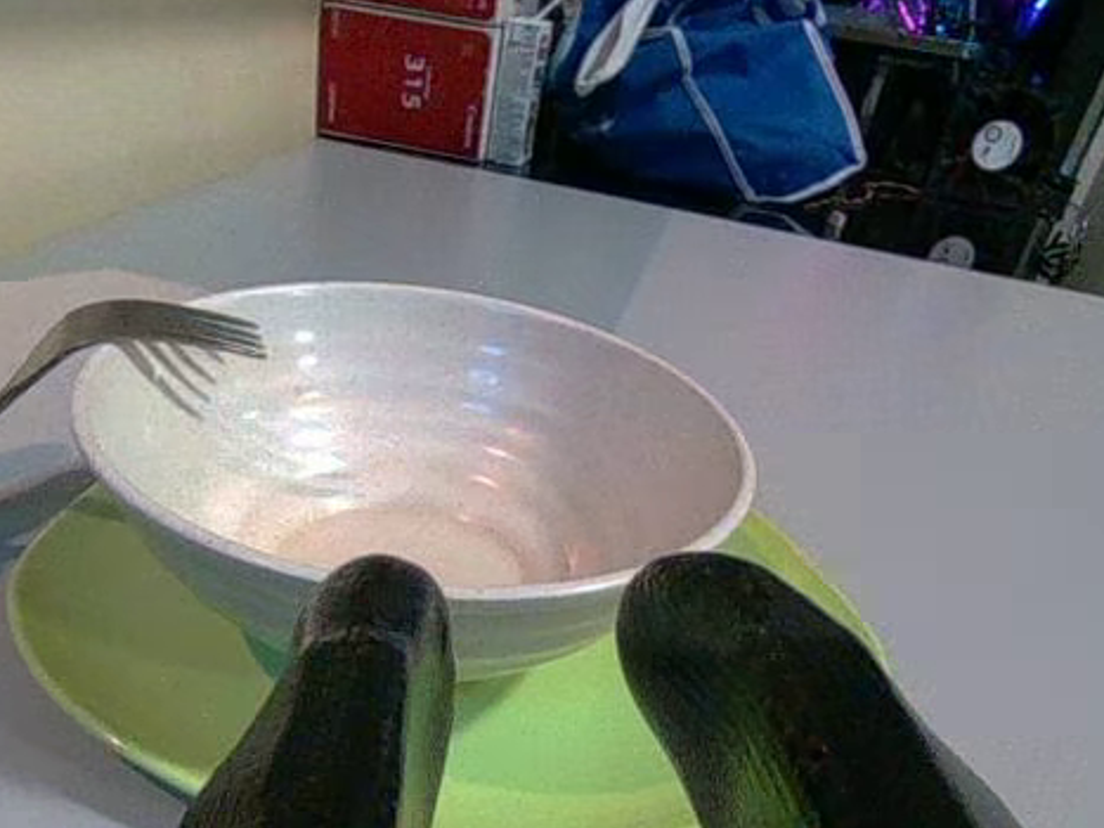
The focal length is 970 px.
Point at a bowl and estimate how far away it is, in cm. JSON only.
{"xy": [490, 441], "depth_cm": 28.7}
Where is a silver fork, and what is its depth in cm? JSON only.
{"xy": [121, 320], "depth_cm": 23.8}
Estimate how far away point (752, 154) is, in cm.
81.8
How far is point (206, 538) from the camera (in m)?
0.171
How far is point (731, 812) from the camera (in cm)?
8.2
